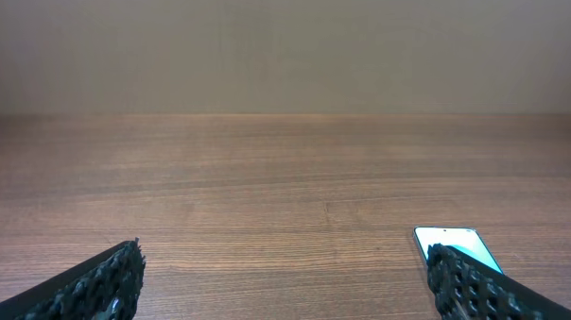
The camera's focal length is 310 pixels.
1. Compute the lateral displacement of the phone located at 462,238 from the center of the fingertips.
Right 18.5 centimetres
2. How far forward must the end effector still travel before its fingertips come level with the phone located at 462,238?
18.4 centimetres
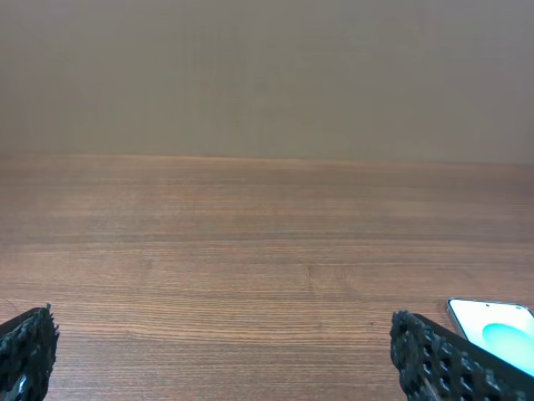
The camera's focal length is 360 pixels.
3. Compute the lateral displacement of the phone located at 498,326 from the center of the fingertips.
Right 23.0 centimetres
4. How far forward must the end effector still travel before its fingertips come level with the phone located at 498,326?
15.7 centimetres
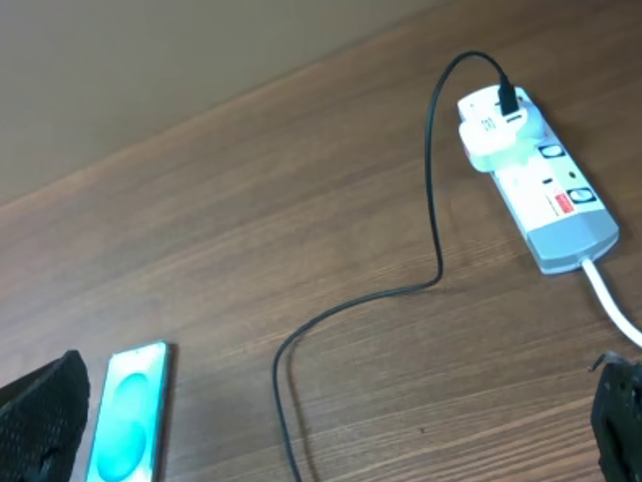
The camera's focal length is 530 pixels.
5. Compute the lateral displacement of the white adaptor located at 514,146 from the center of the fingertips.
Right 14.5 centimetres
6. How far forward must the end effector still travel before its fingertips come level with the white adaptor located at 514,146?
35.4 centimetres
